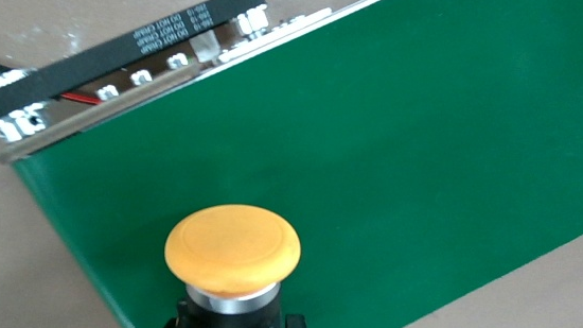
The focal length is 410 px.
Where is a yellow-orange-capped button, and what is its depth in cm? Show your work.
Position in the image: (228, 249)
Edges: (165, 251), (299, 251)
Span in the image = 299 - 165 = 134 px
Real span ≈ 3.9 cm
Distance from the camera = focal length · real span / span in the image = 410 · 3.9 / 134 = 11.9 cm
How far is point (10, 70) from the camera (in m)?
0.20
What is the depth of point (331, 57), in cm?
15.9
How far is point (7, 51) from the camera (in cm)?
19.6
